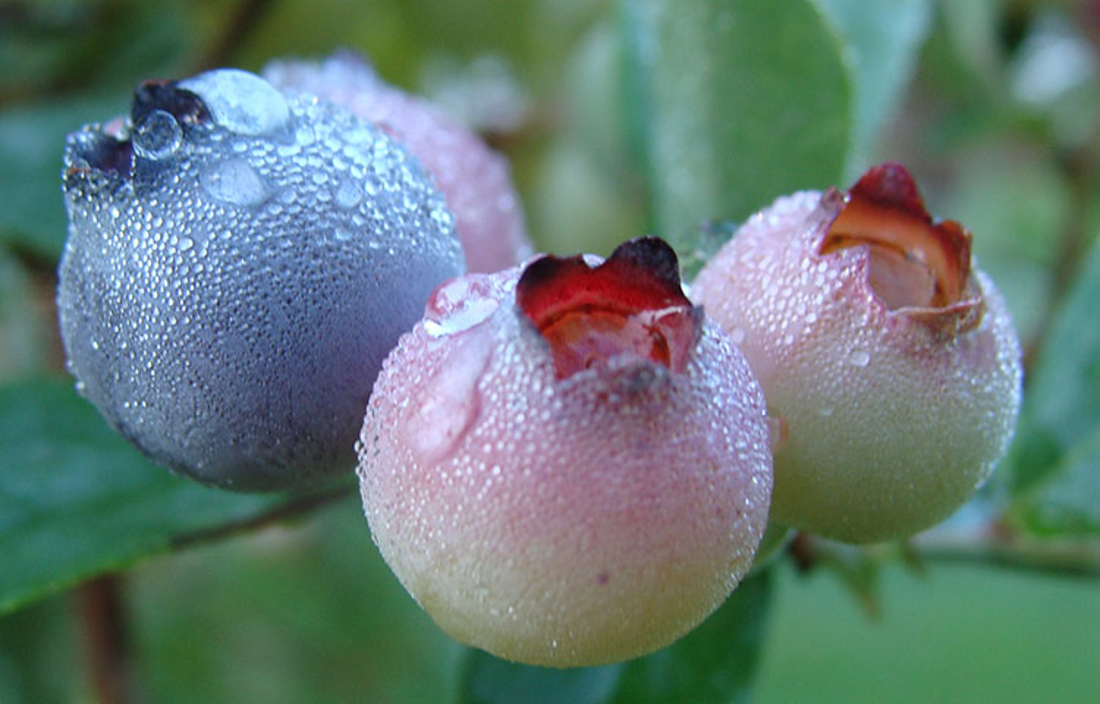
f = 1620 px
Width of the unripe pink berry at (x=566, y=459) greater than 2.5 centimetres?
no

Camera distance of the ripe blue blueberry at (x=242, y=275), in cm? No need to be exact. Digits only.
5

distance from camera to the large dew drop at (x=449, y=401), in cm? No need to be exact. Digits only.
5

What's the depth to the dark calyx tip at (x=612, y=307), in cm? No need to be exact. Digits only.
5

